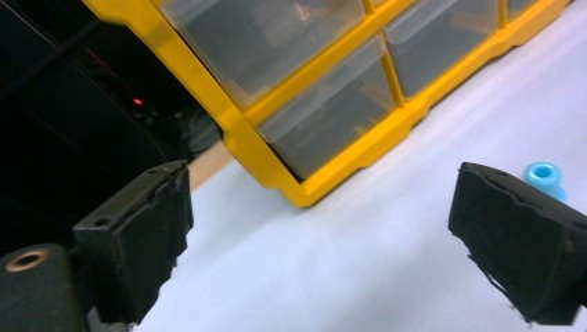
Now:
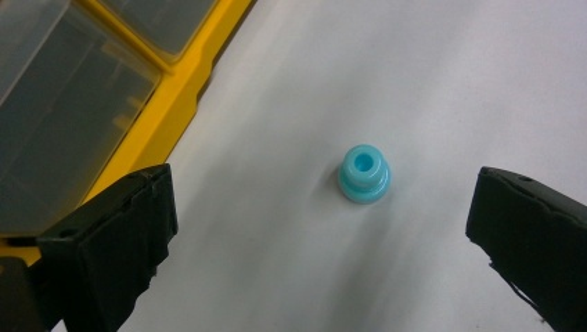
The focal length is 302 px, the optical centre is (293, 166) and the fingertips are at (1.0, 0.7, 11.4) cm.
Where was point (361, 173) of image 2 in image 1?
[538, 178]
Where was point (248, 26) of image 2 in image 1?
[462, 91]
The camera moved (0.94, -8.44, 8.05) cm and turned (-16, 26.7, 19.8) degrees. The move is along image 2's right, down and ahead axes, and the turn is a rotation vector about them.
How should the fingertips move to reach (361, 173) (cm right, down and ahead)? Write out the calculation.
Same point in image 1: (538, 178)
Lens distortion: small
With the camera's turn undone = (538, 178) rotated by (16, -26.7, -19.8) degrees = (346, 49)
Disparity in y = 49 - 173 = -124 px
Pixels from centre = 49 - 166 = -117 px
Depth = (focal length × move down - pixels from centre × move ahead) / disparity = (302 × (-8.44) - (-117) × 8.05) / (-124) = (-2548.88 - (-941.85)) / (-124) = -1607.03 / (-124) = 13.0 cm
Right of the camera = (x - centre x) × depth / focal length = (361 - 293) × 13.0 / 302 = 2.9 cm
Down from the camera = (y - centre y) × depth / focal length = (173 - 166) × 13.0 / 302 = 0.3 cm
From the fingertips = (right, down, depth) - fingertips = (2.9, 0.3, 13.0) - (1.0, 0.7, 11.4) = (1.9, -0.4, 1.6) cm
Is that point where the fingertips would close? no
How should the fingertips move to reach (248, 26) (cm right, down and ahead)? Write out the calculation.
Same point in image 1: (462, 91)
Lens distortion: small
With the camera's turn undone = (462, 91) rotated by (16, -26.7, -19.8) degrees = (270, -24)
Disparity in y = -24 - 26 = -50 px
Pixels from centre = -24 - 166 = -190 px
Depth = (focal length × move down - pixels from centre × move ahead) / disparity = (302 × (-8.44) - (-190) × 8.05) / (-50) = (-2548.88 - (-1529.5)) / (-50) = -1019.38 / (-50) = 20.4 cm
Right of the camera = (x - centre x) × depth / focal length = (248 - 293) × 20.4 / 302 = -3.0 cm
Down from the camera = (y - centre y) × depth / focal length = (26 - 166) × 20.4 / 302 = -9.5 cm
From the fingertips = (right, down, depth) - fingertips = (-3.0, -9.5, 20.4) - (1.0, 0.7, 11.4) = (-4.0, -10.2, 9.0) cm
Is that point where the fingertips would close? no
